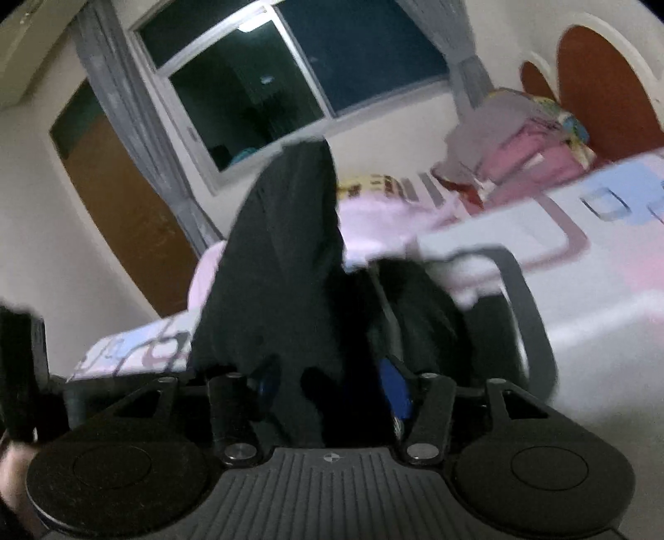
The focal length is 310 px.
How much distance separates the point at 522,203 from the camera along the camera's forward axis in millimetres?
399

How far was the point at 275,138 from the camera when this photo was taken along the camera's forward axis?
1675 mm

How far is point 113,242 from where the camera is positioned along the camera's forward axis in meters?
2.06

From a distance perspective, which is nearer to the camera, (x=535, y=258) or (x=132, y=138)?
(x=535, y=258)

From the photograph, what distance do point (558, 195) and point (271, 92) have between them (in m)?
1.68

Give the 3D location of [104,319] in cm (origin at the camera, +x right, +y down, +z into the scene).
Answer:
(-183.6, 26.0, 200.1)

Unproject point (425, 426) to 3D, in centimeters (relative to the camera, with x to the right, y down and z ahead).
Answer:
(2.2, 3.3, 6.5)

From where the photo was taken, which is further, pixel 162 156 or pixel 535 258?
pixel 162 156

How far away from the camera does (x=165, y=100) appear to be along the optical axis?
1525 mm

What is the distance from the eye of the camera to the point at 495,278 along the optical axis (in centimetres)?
32.4

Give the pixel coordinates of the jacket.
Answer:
(286, 258)

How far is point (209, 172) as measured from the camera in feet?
5.88

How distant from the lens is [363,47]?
1.32 meters

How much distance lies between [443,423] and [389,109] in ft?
5.76

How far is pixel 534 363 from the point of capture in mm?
221

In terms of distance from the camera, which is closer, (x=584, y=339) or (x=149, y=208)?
(x=584, y=339)

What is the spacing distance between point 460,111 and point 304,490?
5.877 feet

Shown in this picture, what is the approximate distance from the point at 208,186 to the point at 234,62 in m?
0.82
